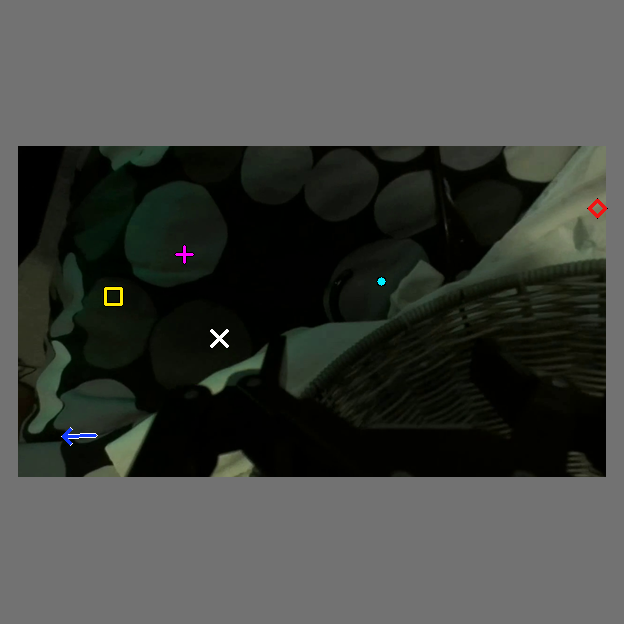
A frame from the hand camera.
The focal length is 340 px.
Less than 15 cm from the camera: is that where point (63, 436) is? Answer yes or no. no
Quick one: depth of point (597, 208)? 22.2 cm
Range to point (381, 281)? 25.6 cm
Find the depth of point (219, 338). 27.5 cm
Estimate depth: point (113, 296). 28.8 cm
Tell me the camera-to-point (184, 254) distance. 27.1 cm
